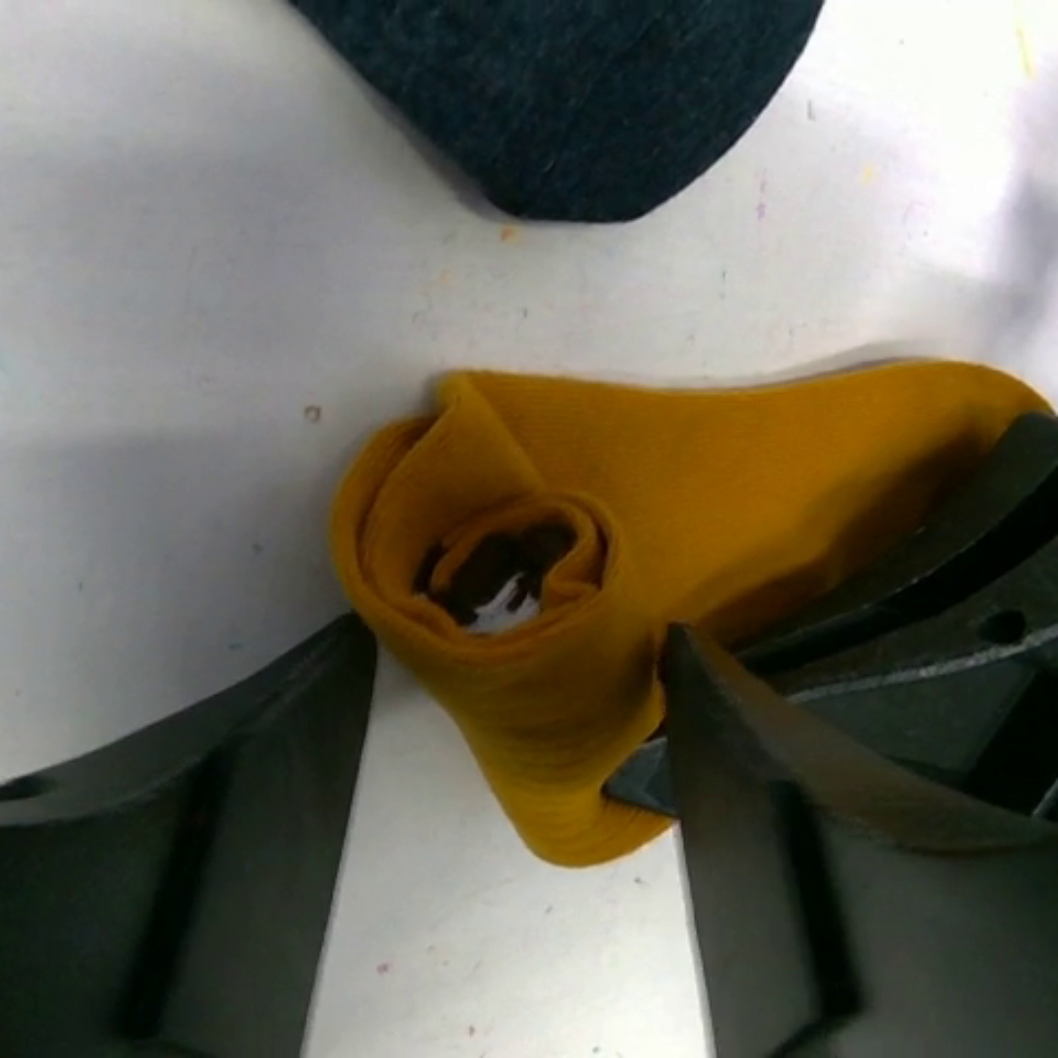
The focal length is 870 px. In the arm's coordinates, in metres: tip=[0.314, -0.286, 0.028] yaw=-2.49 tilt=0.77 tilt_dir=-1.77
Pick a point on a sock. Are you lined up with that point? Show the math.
Sock: at (638, 508)
Where the gripper would land if lowered vertically: (515, 637)
Error right in the picture ≈ 0.035 m
Error up in the picture ≈ 0.014 m
Picture right, in the arm's axes = (cos(yaw), sin(yaw)) = (cos(-2.49), sin(-2.49)) = (-0.795, -0.606)
Picture up, in the arm's axes = (-sin(yaw), cos(yaw)) = (0.606, -0.795)
Move = error right × picture right + error up × picture up = 0.035 × (-0.795, -0.606) + 0.014 × (0.606, -0.795) = (-0.019, -0.032) m
Goal = tip + move = (0.314, -0.286) + (-0.019, -0.032) = (0.295, -0.318) m
Distance to move = √((-0.019)² + (-0.032)²) = 0.037 m
Lined up (within 0.02 m)? 0.037 ≥ 0.02, so no
